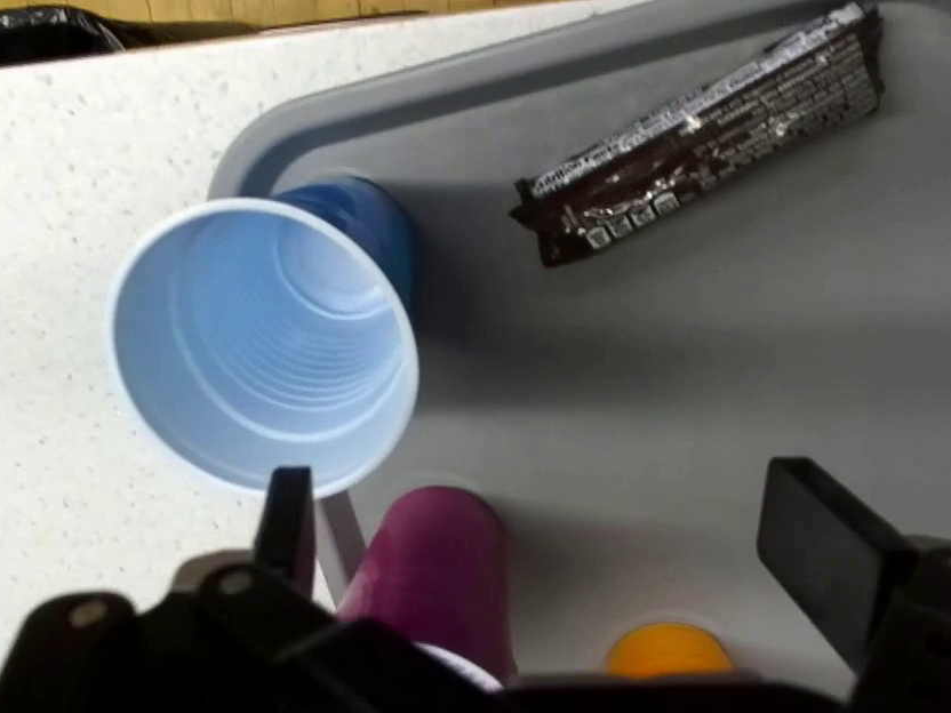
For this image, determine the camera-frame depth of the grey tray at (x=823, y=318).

12.9 in.

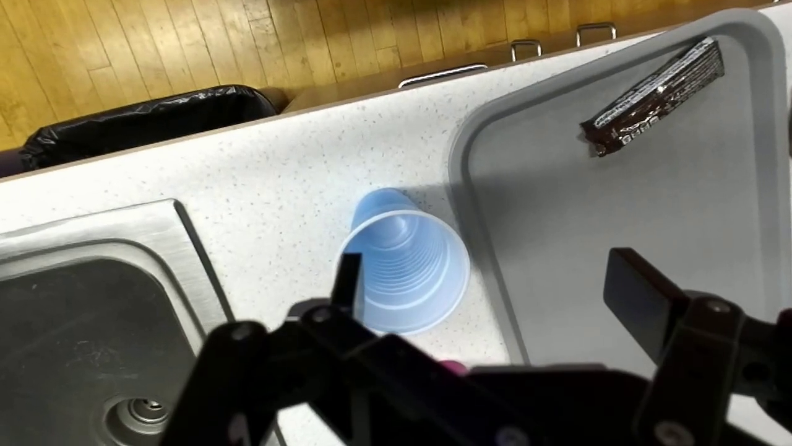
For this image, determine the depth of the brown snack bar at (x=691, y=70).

14.5 in.

